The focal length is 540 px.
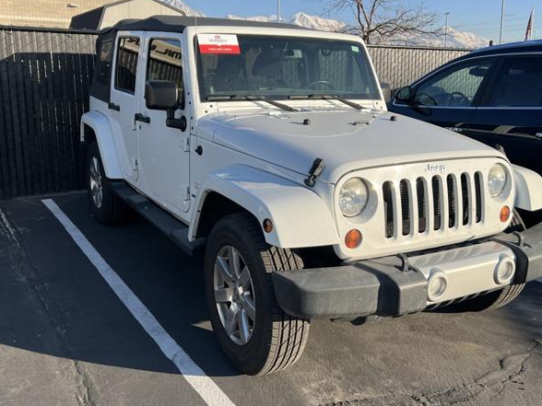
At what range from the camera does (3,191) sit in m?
7.30

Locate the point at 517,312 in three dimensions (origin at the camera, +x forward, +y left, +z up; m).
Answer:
(4.11, -1.88, -0.83)

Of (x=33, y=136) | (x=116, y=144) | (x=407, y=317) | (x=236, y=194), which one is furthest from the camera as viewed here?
(x=33, y=136)

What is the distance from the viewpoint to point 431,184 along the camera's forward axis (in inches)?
118

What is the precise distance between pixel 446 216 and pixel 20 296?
330 centimetres

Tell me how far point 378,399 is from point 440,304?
0.63 metres

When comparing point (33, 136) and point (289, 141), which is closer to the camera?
point (289, 141)

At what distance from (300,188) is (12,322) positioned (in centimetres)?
243

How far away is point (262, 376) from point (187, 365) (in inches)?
19.4

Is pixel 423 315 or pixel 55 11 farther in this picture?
pixel 55 11

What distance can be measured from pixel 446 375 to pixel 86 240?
388cm

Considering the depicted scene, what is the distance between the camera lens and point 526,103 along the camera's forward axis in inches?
194

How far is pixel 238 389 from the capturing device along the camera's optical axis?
122 inches

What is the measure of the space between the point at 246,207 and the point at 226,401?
1.08 meters

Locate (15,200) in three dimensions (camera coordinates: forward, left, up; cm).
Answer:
(730, 343, 4)

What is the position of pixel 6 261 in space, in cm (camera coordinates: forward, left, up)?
(510, 247, -54)

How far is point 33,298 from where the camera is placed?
169 inches

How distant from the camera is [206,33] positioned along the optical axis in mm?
4053

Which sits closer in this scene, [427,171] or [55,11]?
[427,171]

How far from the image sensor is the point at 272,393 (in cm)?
306

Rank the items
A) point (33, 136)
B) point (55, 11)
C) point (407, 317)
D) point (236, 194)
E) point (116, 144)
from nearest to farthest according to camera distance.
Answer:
point (236, 194) < point (407, 317) < point (116, 144) < point (33, 136) < point (55, 11)

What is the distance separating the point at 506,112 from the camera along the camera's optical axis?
16.6 ft

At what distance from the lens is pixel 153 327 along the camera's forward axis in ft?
12.6
